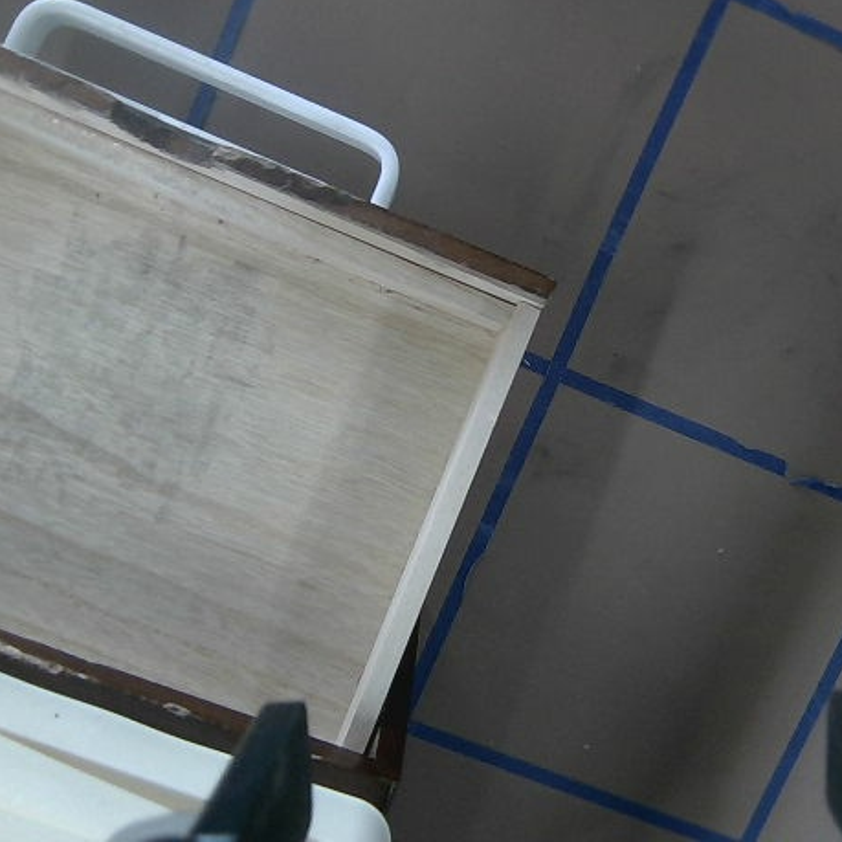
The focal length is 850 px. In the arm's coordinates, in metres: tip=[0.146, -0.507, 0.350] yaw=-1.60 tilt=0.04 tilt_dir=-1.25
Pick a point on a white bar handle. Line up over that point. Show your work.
White bar handle: at (52, 11)
Where the gripper would land: (498, 454)
Gap right in the picture ≈ -0.183 m
Gap up in the picture ≈ 0.204 m
Picture right, in the arm's axes = (cos(yaw), sin(yaw)) = (cos(-1.60), sin(-1.60)) = (-0.029, -1.000)
Picture up, in the arm's axes = (-sin(yaw), cos(yaw)) = (1.000, -0.029)
Move = gap right × picture right + gap up × picture up = -0.183 × (-0.029, -1.000) + 0.204 × (1.000, -0.029) = (0.209, 0.177) m
Goal = tip + move = (0.146, -0.507) + (0.209, 0.177) = (0.355, -0.330) m
Length of the move = √(0.209² + 0.177²) = 0.274 m
Lined up already (within 0.02 m)? 0.274 ≥ 0.02, so no
